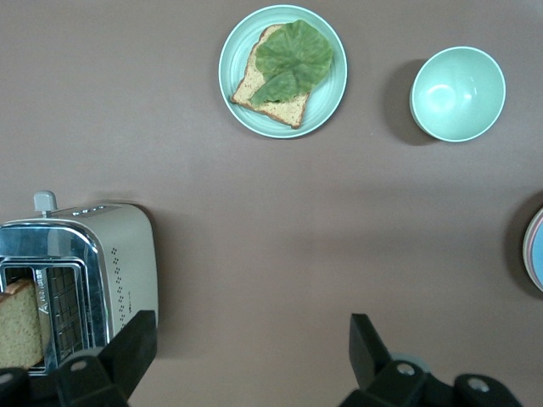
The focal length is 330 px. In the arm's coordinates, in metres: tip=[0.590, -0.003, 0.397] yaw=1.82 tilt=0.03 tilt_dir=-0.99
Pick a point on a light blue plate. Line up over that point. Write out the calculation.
Light blue plate: pixel (325, 97)
Going straight down, the gripper lands at: (275, 220)
Error right in the image ≈ 0.082 m
Error up in the image ≈ 0.198 m
Image right, in the arm's axes = (cos(yaw), sin(yaw)) = (cos(1.82), sin(1.82)) = (-0.247, 0.969)
Image up, in the arm's axes = (-sin(yaw), cos(yaw)) = (-0.969, -0.247)
Move = error right × image right + error up × image up = 0.082 × (-0.247, 0.969) + 0.198 × (-0.969, -0.247) = (-0.212, 0.031) m
Target = tip + move = (0.590, -0.003) + (-0.212, 0.031) = (0.378, 0.028) m
Distance to move = √((-0.212)² + 0.031²) = 0.214 m
Already lined up (within 0.02 m)? 0.214 ≥ 0.02, so no
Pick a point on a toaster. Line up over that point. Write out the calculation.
Toaster: pixel (87, 256)
Going straight down, the gripper lands at: (275, 220)
Error right in the image ≈ -0.221 m
Error up in the image ≈ -0.016 m
Image right, in the arm's axes = (cos(yaw), sin(yaw)) = (cos(1.82), sin(1.82)) = (-0.247, 0.969)
Image up, in the arm's axes = (-sin(yaw), cos(yaw)) = (-0.969, -0.247)
Move = error right × image right + error up × image up = -0.221 × (-0.247, 0.969) + (-0.016) × (-0.969, -0.247) = (0.070, -0.210) m
Target = tip + move = (0.590, -0.003) + (0.070, -0.210) = (0.660, -0.213) m
Distance to move = √(0.070² + (-0.210)²) = 0.221 m
Already lined up (within 0.02 m)? 0.221 ≥ 0.02, so no
